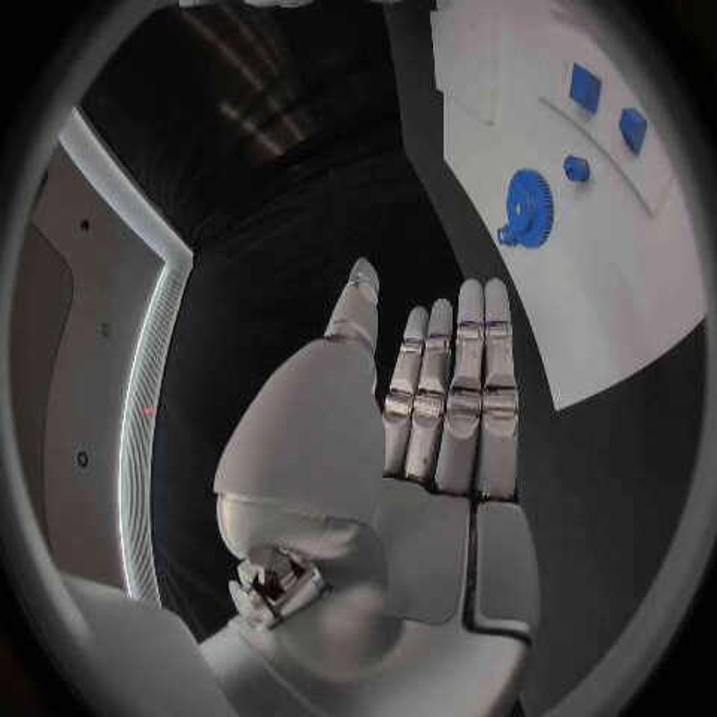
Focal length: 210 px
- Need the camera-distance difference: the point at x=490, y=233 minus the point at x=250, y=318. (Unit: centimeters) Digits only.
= -73.1
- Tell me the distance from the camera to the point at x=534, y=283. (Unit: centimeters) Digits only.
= 16.7
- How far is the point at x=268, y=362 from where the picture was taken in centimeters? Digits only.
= 85.3
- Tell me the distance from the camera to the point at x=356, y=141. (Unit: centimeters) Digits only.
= 95.8
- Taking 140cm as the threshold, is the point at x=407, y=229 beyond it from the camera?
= no
